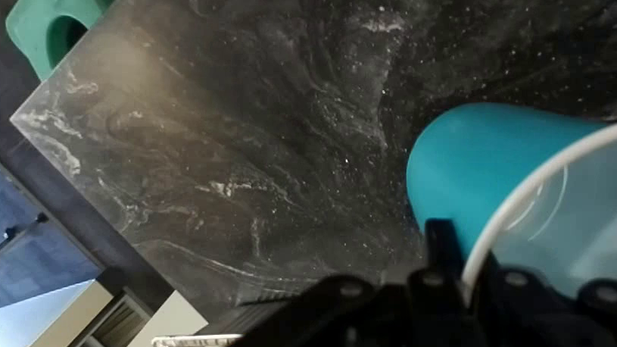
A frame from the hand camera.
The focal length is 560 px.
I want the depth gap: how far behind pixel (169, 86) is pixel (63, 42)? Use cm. 39.1 centimeters
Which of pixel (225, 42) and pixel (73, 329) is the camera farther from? pixel (73, 329)
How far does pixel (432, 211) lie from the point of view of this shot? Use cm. 18.1 centimeters
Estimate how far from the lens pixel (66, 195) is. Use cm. 242.7 centimeters
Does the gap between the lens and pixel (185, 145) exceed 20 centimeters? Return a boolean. true
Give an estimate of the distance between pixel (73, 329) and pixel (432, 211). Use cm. 280.5 centimeters
